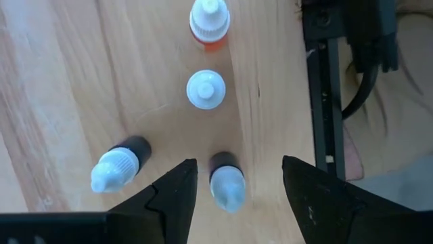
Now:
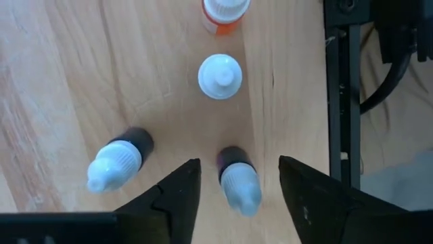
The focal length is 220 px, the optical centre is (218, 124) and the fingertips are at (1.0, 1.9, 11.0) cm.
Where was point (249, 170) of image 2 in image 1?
[236, 172]
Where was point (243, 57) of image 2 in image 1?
[230, 71]
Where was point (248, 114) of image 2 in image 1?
[238, 122]
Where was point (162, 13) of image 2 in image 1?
[157, 35]
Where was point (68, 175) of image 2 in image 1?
[74, 179]
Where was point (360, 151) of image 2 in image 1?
[346, 155]
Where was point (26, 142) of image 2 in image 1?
[38, 151]
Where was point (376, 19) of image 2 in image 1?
[348, 35]
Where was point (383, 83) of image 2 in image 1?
[358, 90]
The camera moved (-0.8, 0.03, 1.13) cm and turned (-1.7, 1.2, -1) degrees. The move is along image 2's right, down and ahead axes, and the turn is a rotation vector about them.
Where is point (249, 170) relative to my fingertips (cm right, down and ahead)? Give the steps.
Match in image 1: (236, 172)
Lens distortion: small
Corrected for the turn = (236, 172) rotated by (1.7, -1.2, 1) degrees = (230, 165)
Disparity in x = 230 - 249 = -19 px
Pixels from centre = 230 - 218 = 12 px
Depth = (focal length · move right - pixels from centre · move ahead) / disparity = (220 · (-0.8) - 12 · 1.13) / (-19) = (-176 - 13.56) / (-19) = -189.56 / (-19) = 10.0 cm
Right of the camera = (x - centre x) · depth / focal length = (249 - 218) · 10.0 / 220 = 1.4 cm
Down from the camera = (y - centre y) · depth / focal length = (170 - 124) · 10.0 / 220 = 2.1 cm
Offset = (right, down, depth) - fingertips = (1.4, 2.1, 10.0) - (1.0, 1.9, 11.0) = (0.4, 0.2, -1.0) cm
Between the fingers? yes
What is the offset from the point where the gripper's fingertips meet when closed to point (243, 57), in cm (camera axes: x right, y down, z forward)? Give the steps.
Match in image 1: (230, 71)
Lens distortion: small
Corrected for the turn = (230, 71) rotated by (1.7, -1.2, 1) degrees = (226, 64)
Disparity in x = 226 - 243 = -17 px
Pixels from centre = 226 - 218 = 8 px
Depth = (focal length · move right - pixels from centre · move ahead) / disparity = (220 · (-0.8) - 8 · 1.13) / (-17) = (-176 - 9.04) / (-17) = -185.04 / (-17) = 10.9 cm
Right of the camera = (x - centre x) · depth / focal length = (243 - 218) · 10.9 / 220 = 1.2 cm
Down from the camera = (y - centre y) · depth / focal length = (57 - 124) · 10.9 / 220 = -3.3 cm
Offset = (right, down, depth) - fingertips = (1.2, -3.3, 10.9) - (1.0, 1.9, 11.0) = (0.2, -5.2, -0.1) cm
Between the fingers? no
